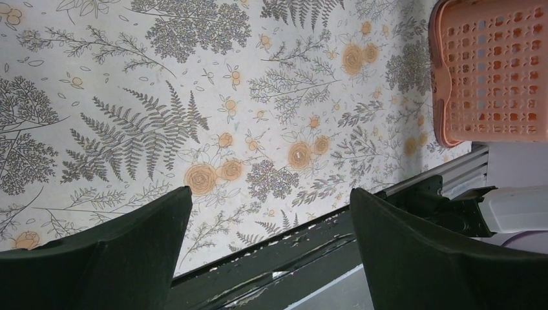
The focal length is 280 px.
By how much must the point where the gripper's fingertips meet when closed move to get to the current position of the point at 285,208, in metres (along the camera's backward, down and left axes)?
(-0.262, 0.056, -0.018)

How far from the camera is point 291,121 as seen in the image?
0.391m

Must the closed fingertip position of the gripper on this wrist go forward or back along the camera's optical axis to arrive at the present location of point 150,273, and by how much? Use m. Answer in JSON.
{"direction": "back", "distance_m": 0.048}

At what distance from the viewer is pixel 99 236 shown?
8.0 cm

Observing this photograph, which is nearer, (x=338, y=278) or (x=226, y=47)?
(x=226, y=47)

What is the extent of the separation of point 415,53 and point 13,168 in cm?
58.8

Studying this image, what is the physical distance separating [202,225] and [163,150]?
10.8cm

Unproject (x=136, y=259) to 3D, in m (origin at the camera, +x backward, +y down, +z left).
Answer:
(-0.090, 0.033, 0.046)

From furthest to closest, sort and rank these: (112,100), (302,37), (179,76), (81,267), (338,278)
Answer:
(338,278) > (302,37) > (179,76) > (112,100) > (81,267)

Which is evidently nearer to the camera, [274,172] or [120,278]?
[120,278]

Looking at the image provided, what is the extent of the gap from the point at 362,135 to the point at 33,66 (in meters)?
0.428

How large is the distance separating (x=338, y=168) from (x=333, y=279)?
7.84 inches

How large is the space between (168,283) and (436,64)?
1.878 feet

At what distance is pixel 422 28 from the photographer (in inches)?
19.62

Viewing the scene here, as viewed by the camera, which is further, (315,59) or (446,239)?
(315,59)

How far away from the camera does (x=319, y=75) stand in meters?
0.402

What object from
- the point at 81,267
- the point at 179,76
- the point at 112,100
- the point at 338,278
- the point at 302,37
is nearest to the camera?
the point at 81,267

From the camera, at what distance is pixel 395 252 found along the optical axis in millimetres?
95

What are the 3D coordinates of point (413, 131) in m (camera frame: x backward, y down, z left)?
(-0.533, -0.051, -0.267)

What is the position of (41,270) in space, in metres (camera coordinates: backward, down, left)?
(-0.054, 0.022, 0.046)

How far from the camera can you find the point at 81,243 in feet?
0.242

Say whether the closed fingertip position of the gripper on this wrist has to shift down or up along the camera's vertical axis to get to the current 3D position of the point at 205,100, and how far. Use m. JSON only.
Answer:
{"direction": "up", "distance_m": 0.087}

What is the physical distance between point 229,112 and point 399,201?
0.377 metres

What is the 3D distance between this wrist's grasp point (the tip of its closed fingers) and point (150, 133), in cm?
20.9

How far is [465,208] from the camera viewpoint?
44.0 cm

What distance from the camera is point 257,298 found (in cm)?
40.8

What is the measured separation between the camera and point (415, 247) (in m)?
0.083
